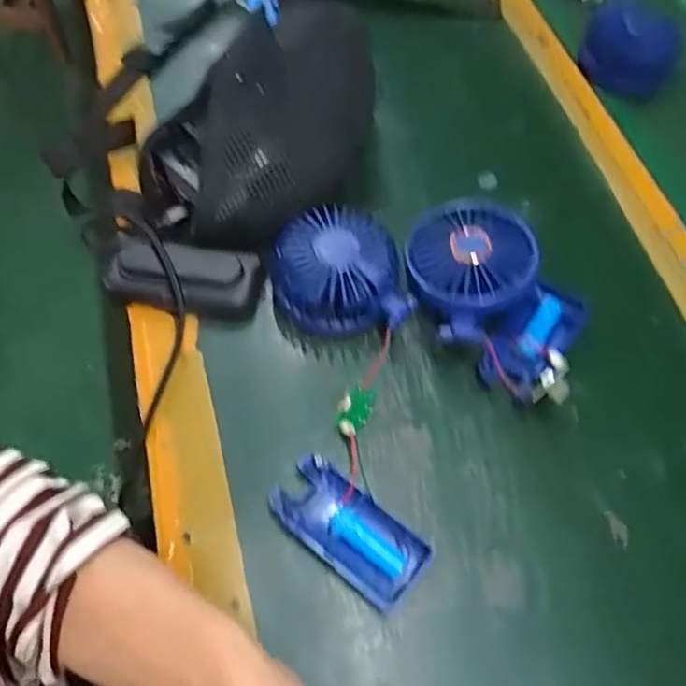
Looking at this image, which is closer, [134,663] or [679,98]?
[134,663]

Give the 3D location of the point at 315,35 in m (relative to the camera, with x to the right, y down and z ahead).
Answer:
(-0.022, -0.246, 0.494)

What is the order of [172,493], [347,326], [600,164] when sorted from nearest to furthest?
[172,493], [347,326], [600,164]

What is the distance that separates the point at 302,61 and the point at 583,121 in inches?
9.98

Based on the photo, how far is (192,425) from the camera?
405 mm

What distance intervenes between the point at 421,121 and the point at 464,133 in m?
0.04

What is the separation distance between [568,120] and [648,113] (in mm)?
139

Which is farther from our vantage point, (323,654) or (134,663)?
(323,654)

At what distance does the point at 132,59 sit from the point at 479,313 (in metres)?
0.40

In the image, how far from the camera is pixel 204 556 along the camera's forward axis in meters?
0.35

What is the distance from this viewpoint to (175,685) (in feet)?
0.83

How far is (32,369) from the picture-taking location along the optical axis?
4.832 feet

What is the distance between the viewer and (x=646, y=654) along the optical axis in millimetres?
366

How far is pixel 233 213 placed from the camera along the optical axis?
0.44 m

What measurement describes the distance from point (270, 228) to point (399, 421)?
0.541 ft

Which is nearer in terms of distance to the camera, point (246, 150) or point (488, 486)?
point (488, 486)

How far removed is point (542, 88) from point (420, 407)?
1.109 ft

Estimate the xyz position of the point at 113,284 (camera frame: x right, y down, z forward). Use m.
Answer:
(-0.157, -0.040, 0.421)

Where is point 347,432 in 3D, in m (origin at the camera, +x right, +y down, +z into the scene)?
(0.003, 0.056, 0.384)

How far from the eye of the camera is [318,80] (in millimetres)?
464

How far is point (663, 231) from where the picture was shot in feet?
1.60

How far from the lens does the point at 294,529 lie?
348 mm

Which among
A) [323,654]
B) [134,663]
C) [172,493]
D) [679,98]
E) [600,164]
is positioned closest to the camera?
[134,663]
